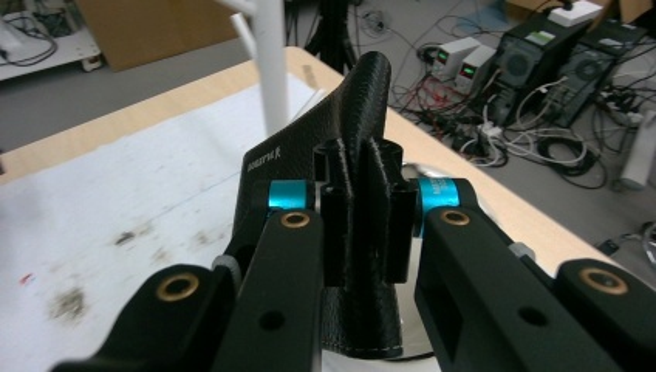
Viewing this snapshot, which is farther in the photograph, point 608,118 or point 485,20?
point 485,20

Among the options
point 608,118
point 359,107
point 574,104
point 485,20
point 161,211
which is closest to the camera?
point 359,107

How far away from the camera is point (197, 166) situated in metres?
0.373

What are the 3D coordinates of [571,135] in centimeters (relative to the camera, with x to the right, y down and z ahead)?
(97.9, -20.0, 133.8)

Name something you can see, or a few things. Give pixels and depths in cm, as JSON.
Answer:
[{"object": "black textured pouch", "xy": [365, 101], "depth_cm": 13.9}]

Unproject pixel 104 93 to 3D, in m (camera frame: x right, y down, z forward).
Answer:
(-1.018, -0.418, 1.523)

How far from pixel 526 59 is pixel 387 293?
138.3cm

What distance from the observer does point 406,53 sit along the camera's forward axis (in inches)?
70.88

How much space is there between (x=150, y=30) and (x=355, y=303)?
187.4cm

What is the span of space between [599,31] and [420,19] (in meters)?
1.012

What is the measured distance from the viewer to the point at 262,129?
16.31 inches

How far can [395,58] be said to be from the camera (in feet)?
5.802

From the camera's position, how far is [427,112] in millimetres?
1456

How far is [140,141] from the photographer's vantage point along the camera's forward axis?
397 mm

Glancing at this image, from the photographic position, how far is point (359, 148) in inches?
4.79

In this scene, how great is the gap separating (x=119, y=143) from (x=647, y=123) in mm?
1792

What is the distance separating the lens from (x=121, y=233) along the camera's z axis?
0.316 meters

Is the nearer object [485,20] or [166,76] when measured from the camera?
[166,76]
